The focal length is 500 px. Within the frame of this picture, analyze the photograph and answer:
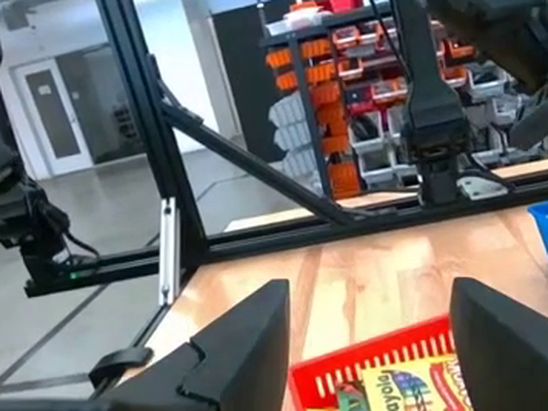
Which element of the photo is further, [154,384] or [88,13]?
[88,13]

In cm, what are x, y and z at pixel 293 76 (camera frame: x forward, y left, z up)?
(267.0, -11.1, 68.8)

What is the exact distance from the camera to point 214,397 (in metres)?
0.06

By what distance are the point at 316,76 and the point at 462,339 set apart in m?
2.56

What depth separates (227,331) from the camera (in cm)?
7.8

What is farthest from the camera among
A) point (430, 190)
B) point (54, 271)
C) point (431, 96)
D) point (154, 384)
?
point (54, 271)

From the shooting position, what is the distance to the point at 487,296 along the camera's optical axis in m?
0.09

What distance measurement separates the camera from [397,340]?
34.0 centimetres

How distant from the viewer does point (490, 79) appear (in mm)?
2029

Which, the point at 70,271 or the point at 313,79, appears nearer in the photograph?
the point at 70,271

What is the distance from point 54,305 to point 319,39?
216.7cm

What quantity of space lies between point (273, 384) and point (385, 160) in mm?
2239

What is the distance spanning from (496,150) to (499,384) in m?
2.30

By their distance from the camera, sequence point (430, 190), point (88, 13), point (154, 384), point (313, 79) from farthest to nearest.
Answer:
point (88, 13) → point (313, 79) → point (430, 190) → point (154, 384)

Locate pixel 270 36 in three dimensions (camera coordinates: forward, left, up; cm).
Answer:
(255.0, 1.1, 85.8)

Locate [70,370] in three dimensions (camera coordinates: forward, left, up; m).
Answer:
(2.248, 0.881, -0.719)

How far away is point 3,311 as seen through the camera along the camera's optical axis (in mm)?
3181

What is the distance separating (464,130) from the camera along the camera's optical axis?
2.015 feet

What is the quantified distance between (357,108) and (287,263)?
69.60 inches

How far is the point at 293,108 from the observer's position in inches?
106.73

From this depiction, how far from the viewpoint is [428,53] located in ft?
1.96

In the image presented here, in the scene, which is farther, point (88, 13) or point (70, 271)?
point (88, 13)

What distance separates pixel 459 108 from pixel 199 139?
1.112 feet
